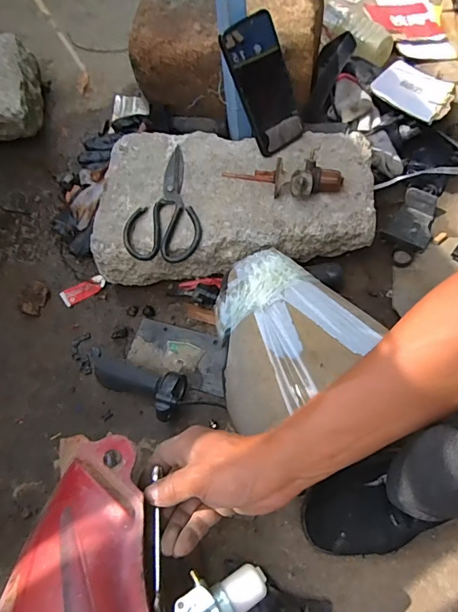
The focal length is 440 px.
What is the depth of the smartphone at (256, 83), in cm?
62.0
